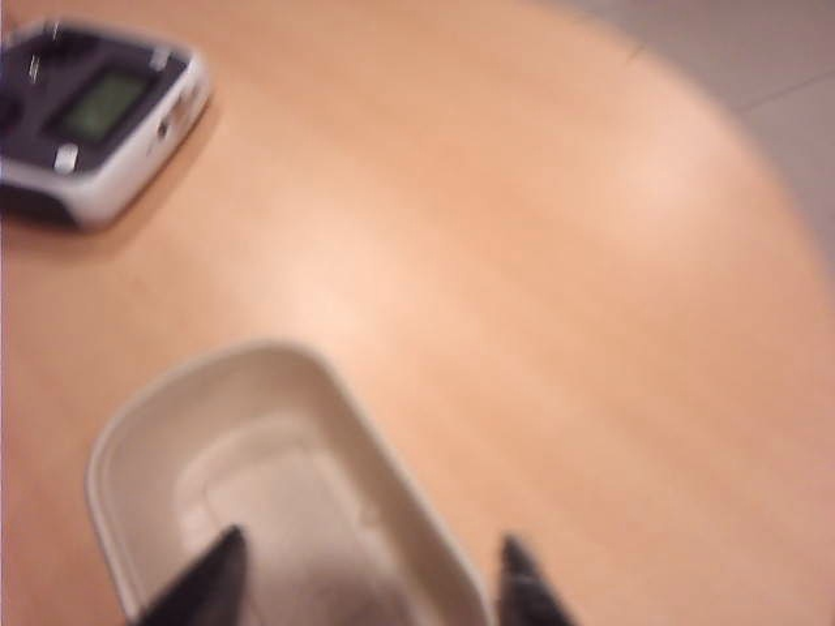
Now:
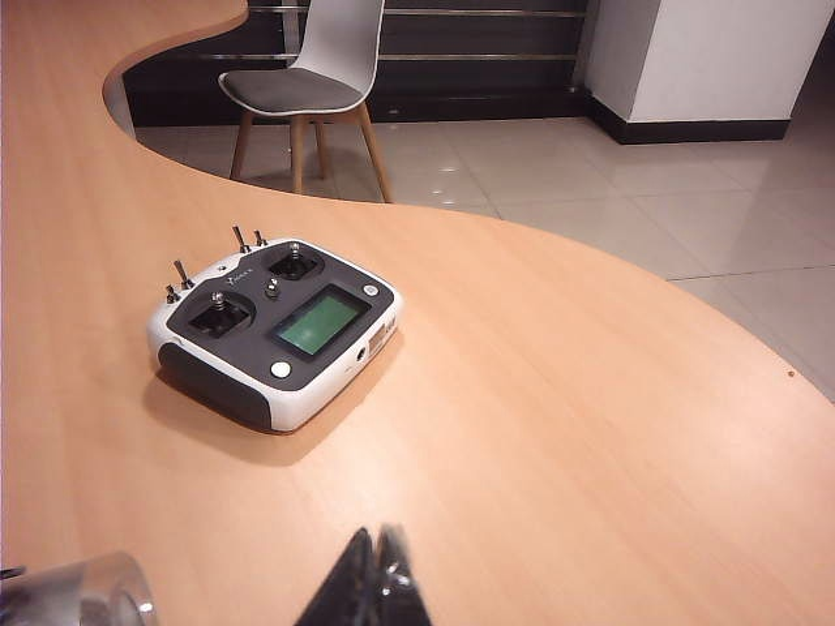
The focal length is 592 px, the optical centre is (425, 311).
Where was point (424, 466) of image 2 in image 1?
[257, 228]
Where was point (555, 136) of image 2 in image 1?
out of view
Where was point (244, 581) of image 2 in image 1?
[83, 373]
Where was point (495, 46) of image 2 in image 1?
out of view
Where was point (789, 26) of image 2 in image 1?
out of view
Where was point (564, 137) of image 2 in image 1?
out of view
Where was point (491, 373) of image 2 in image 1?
[320, 124]
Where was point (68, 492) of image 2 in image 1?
out of view
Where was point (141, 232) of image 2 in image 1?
out of view
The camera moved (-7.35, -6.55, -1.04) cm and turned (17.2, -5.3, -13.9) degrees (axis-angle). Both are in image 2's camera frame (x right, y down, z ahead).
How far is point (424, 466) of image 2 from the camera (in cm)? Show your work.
Match in image 1: (257, 228)
Lens distortion: small
Without the rotation = (257, 228) rotated by (-17.2, 5.3, 13.9) degrees = (318, 375)
Disparity in x = 318 - 424 = -106 px
Pixels from centre = 318 - 425 = -107 px
Depth = (focal length · move right - pixels from centre · move ahead) / disparity = (592 · (-7.35) - (-107) · (-1.04)) / (-106) = (-4351.2 - 111.28) / (-106) = -4462.48 / (-106) = 42.1 cm
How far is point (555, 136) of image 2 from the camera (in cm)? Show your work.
Match in image 1: out of view, so can't triangulate
Estimated depth ≈ 312.1 cm
